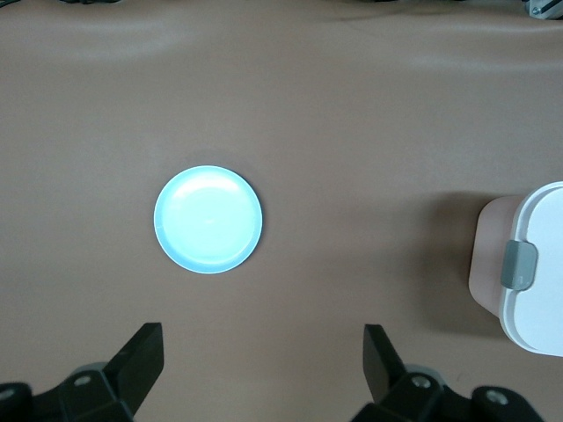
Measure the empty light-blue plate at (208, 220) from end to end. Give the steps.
Actual size ~ 18.7 cm
Edge pixels: (208, 165), (208, 273)
Size in pixels = 273 - 165 = 108 px
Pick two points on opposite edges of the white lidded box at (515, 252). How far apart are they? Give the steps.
Actual size ~ 21.1 cm
Edge pixels: (515, 196), (515, 343)
Size in pixels = 343 - 196 = 147 px
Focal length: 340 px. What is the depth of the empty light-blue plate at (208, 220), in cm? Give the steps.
Distance from the camera = focal length * actual size / size in pixels = 340 * 18.7 / 108 = 58.9 cm
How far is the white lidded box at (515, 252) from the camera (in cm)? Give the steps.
Distance from the camera = focal length * actual size / size in pixels = 340 * 21.1 / 147 = 48.8 cm
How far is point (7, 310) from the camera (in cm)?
61.0
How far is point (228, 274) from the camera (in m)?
0.61
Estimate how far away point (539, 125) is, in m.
0.59
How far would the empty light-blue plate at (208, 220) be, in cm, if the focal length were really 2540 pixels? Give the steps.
Distance from the camera = focal length * actual size / size in pixels = 2540 * 18.7 / 108 = 439.8 cm
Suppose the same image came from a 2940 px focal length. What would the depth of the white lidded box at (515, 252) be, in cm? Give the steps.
Distance from the camera = focal length * actual size / size in pixels = 2940 * 21.1 / 147 = 422.0 cm
